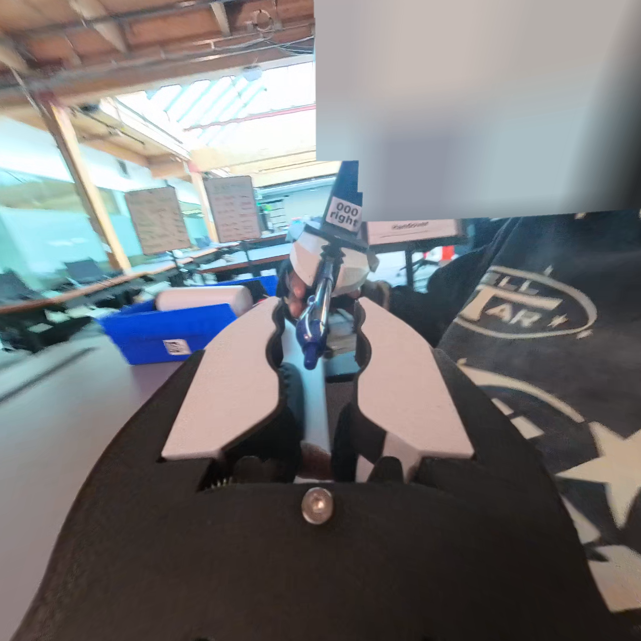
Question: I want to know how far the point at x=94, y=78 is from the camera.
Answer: About 3399 millimeters.

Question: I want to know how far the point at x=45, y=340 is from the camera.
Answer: About 2262 millimeters.

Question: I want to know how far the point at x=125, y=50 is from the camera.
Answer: About 3204 millimeters.

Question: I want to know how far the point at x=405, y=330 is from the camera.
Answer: About 102 millimeters.

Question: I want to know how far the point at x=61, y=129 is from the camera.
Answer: About 3558 millimeters.

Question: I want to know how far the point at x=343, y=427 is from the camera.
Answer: About 267 millimeters.

